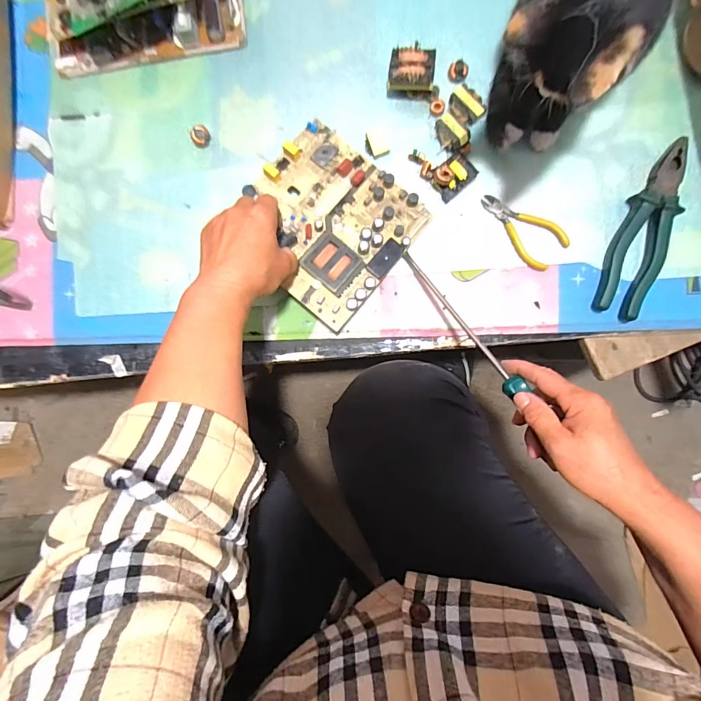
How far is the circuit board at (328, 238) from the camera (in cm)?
44.6
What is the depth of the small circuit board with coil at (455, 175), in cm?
44.4
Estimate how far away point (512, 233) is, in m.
0.443
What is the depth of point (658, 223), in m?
0.419
